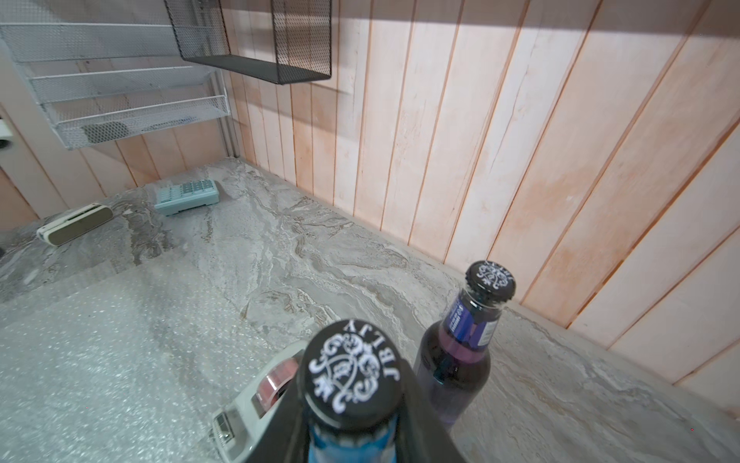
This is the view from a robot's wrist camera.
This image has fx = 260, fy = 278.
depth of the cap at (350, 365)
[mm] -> approx. 66 mm
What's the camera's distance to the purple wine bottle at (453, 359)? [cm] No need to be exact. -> approx. 19 cm
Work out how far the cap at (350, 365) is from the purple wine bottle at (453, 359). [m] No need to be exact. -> approx. 0.15 m
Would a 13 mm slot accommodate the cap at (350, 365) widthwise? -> no
